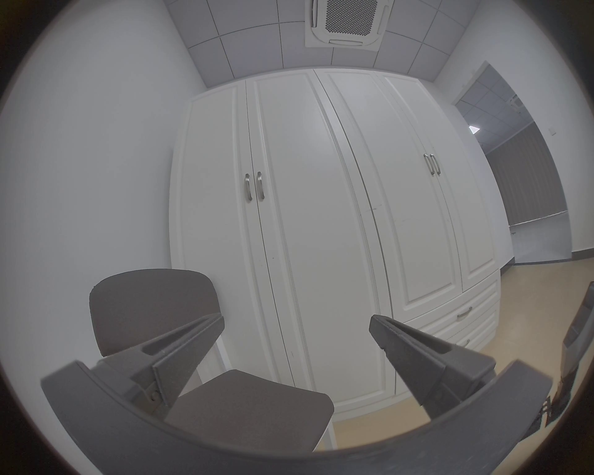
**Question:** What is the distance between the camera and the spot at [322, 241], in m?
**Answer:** Roughly 0.532 meters

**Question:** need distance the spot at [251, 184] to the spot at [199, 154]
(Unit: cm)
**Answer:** Roughly 31.6 centimeters

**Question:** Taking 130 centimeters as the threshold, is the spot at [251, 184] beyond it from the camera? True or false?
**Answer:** False

